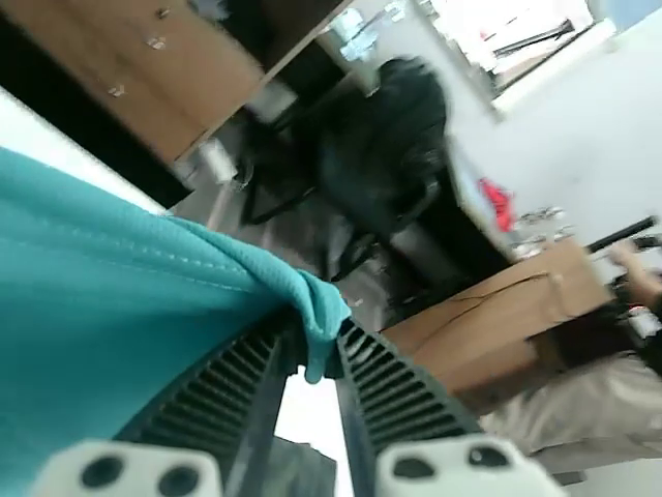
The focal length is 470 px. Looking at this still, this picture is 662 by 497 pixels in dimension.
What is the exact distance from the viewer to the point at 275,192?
2.083m

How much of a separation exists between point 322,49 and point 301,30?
412mm

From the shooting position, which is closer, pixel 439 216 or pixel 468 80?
pixel 439 216

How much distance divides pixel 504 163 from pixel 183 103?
203.4cm

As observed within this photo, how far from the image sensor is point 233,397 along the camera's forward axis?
9.3cm

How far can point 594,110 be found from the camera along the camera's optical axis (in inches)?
102.62

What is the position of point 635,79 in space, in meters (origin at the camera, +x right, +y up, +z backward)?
(1.569, 0.902, -2.483)

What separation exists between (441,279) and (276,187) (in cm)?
90.7

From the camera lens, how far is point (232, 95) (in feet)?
4.719

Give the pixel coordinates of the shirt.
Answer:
(115, 331)

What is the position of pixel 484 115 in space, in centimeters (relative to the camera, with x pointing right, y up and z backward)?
(84.6, 78.3, -274.6)

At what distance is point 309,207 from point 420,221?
52.3cm

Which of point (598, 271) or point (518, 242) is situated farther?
point (518, 242)

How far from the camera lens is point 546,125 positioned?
8.877 feet

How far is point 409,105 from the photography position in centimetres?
187.4

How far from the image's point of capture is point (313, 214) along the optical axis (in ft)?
7.266

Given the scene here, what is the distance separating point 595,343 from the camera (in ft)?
5.166

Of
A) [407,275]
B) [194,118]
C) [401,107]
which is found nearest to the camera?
[194,118]
